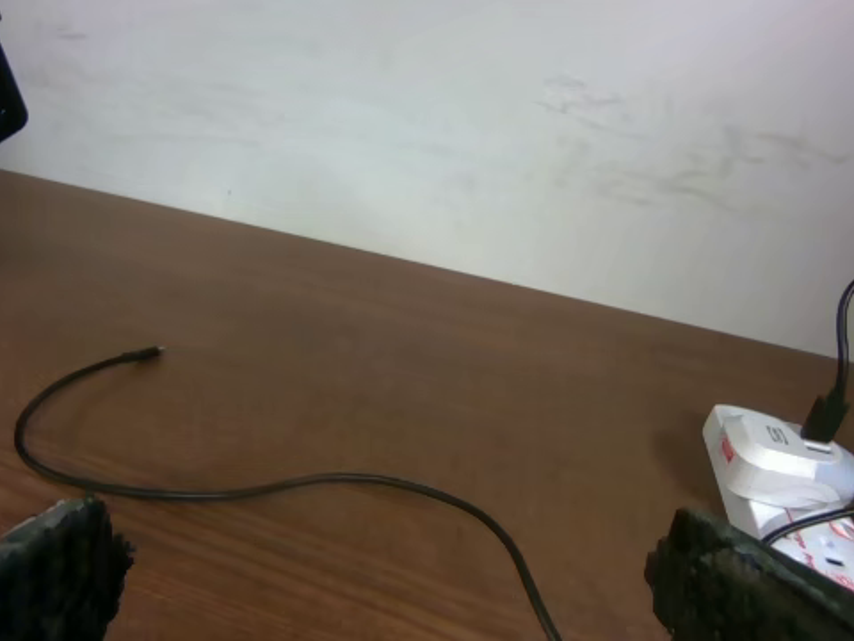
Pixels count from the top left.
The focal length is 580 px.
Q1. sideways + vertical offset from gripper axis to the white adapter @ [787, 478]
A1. right 22.0 centimetres / down 14.4 centimetres

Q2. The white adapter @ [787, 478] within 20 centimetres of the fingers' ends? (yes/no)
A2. no

